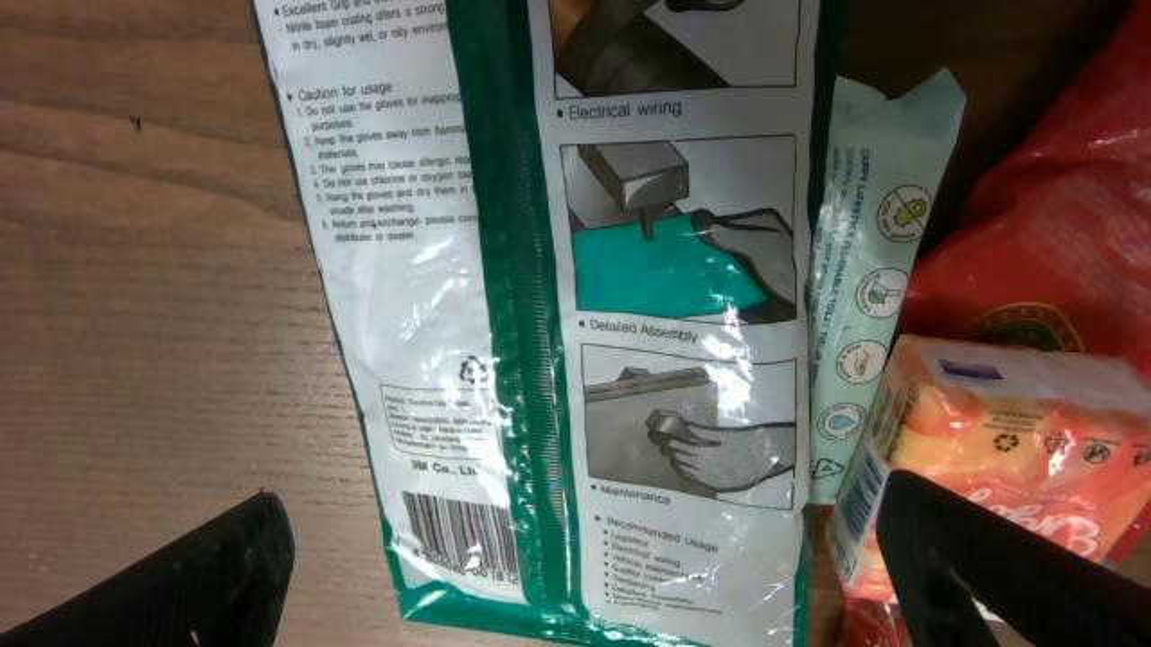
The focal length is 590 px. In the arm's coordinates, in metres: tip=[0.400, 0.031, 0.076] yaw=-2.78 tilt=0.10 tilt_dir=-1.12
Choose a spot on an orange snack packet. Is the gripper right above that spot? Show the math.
Orange snack packet: at (1017, 423)
Going straight down, the gripper lands at: (572, 390)
Offset right in the image ≈ 0.095 m
Offset up in the image ≈ 0.003 m
Image right, in the arm's axes = (cos(yaw), sin(yaw)) = (cos(-2.78), sin(-2.78)) = (-0.935, -0.354)
Image up, in the arm's axes = (-sin(yaw), cos(yaw)) = (0.354, -0.935)
Move = offset right × image right + offset up × image up = 0.095 × (-0.935, -0.354) + 0.003 × (0.354, -0.935) = (-0.088, -0.036) m
Target = tip + move = (0.400, 0.031) + (-0.088, -0.036) = (0.312, -0.005) m
Distance to move = √((-0.088)² + (-0.036)²) = 0.095 m
Lined up (within 0.02 m)? 0.095 ≥ 0.02, so no
